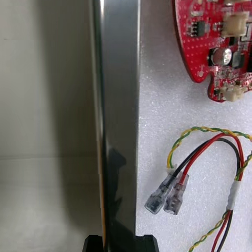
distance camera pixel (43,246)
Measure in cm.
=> 11.3 cm.
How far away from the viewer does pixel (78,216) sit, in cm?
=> I'd estimate 11.8 cm.
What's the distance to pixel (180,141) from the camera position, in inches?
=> Approximately 5.6 in.
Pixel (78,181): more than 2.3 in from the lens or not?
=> Yep.
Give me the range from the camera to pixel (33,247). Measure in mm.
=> Roughly 110 mm.
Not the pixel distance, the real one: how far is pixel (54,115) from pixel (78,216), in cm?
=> ~6.2 cm
